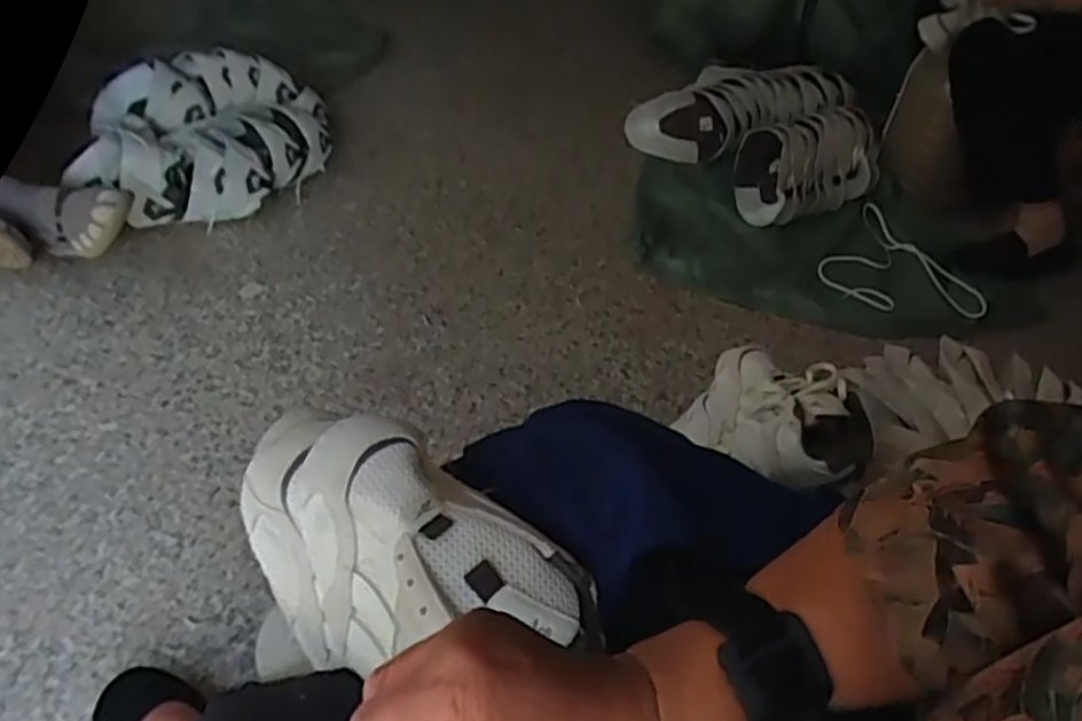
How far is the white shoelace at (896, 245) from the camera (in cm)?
134.6
